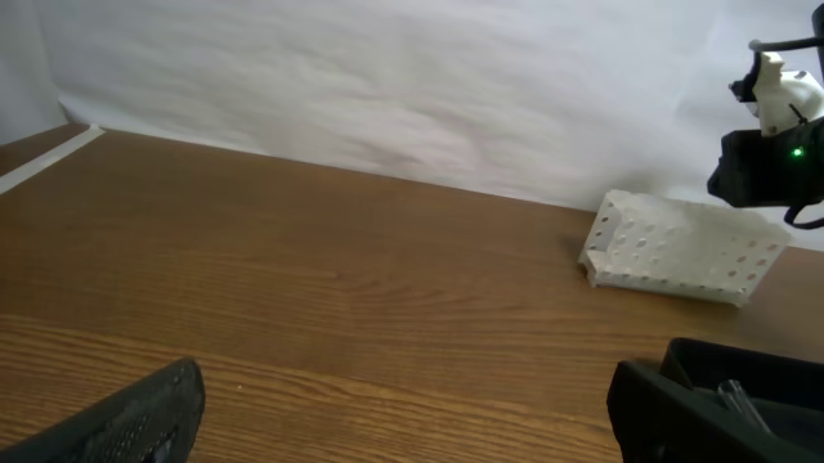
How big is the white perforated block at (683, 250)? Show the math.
True span ≈ 19.2 cm
Endpoints: (588, 235), (771, 264)
Span in the image = √((771 − 588)² + (264 − 235)²) = 185 px
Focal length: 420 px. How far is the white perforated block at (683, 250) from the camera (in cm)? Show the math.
Depth = focal length × true span / span in the image = 420 × 19.2 / 185 = 43.6 cm
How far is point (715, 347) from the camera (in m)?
0.329
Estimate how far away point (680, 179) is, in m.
0.599
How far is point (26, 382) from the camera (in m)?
0.269
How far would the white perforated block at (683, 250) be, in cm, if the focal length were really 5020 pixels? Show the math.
Depth = focal length × true span / span in the image = 5020 × 19.2 / 185 = 521.0 cm
